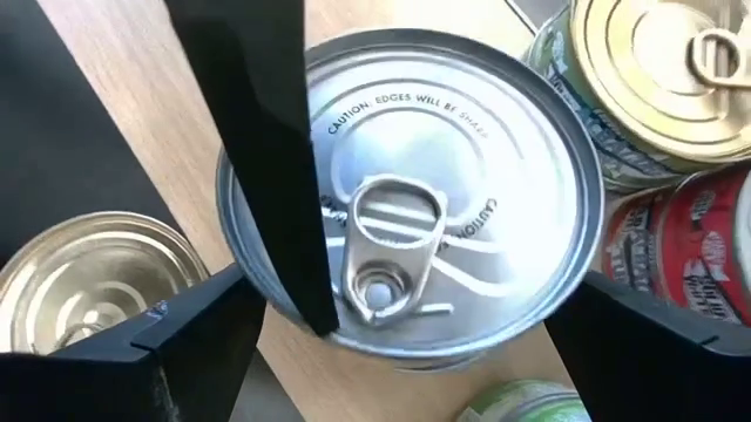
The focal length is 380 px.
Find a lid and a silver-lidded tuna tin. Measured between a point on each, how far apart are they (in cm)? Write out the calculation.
Lid: pixel (110, 263), depth ≈ 14.5 cm
Silver-lidded tuna tin: pixel (437, 115), depth ≈ 8.9 cm
Difference across the image ≈ 12.4 cm
Depth difference = 14.5 - 8.9 = 5.6 cm
Distance = √(difference across the image² + depth difference²) = √(12.4² + 5.6²) = 13.6 cm
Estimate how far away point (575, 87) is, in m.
0.127
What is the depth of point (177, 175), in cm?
15.6
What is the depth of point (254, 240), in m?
0.081
